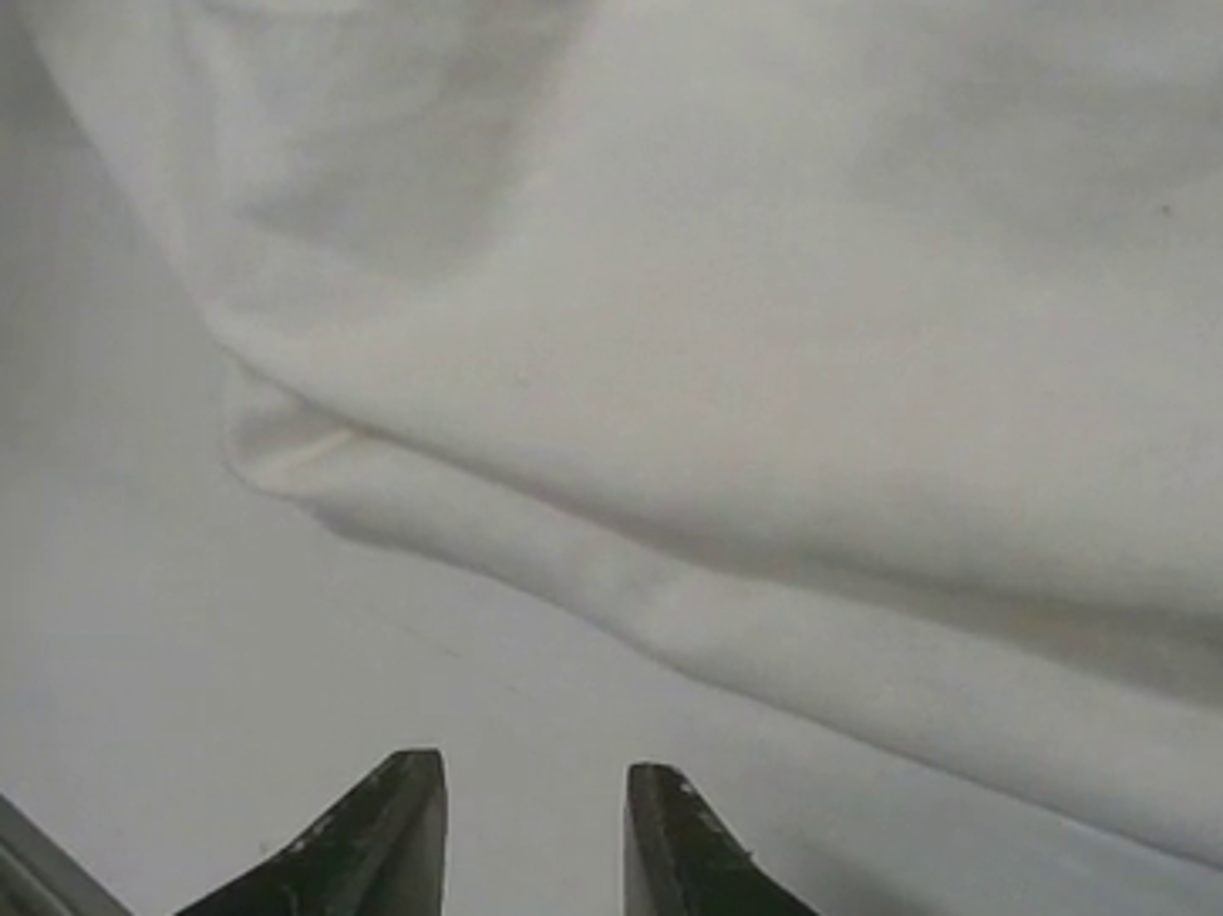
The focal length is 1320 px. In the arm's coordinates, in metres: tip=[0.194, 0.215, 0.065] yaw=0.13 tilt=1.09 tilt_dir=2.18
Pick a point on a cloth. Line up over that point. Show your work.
Cloth: pixel (1036, 294)
Where the gripper would land: (784, 776)
Gap right in the picture ≈ 0.046 m
Gap up in the picture ≈ 0.056 m
Picture right, in the arm's axes = (cos(yaw), sin(yaw)) = (cos(0.13), sin(0.13)) = (0.992, 0.130)
Picture up, in the arm's axes = (-sin(yaw), cos(yaw)) = (-0.130, 0.992)
Move = gap right * picture right + gap up * picture up = 0.046 * (0.992, 0.130) + 0.056 * (-0.130, 0.992) = (0.038, 0.062) m
Goal = tip + move = (0.194, 0.215) + (0.038, 0.062) = (0.232, 0.277) m
Length of the move = sqrt(0.038^2 + 0.062^2) = 0.073 m
Lined up before the move (within 0.02 m)? 0.073 >= 0.02, so no
